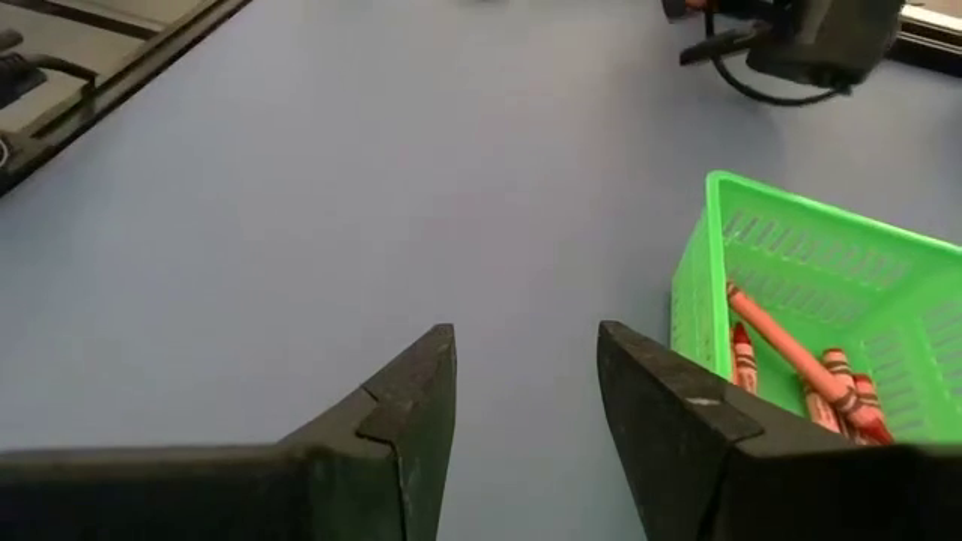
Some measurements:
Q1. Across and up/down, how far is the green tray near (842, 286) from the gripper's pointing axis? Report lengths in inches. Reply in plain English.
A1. Aligning the claw with the green tray near (842, 286) in the tool frame takes 5.9 inches to the right and 1.0 inches down.

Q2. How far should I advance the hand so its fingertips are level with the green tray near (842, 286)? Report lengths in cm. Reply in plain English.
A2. The forward offset of the green tray near (842, 286) from the gripper's fingertips along the tool axis is 10.2 centimetres.

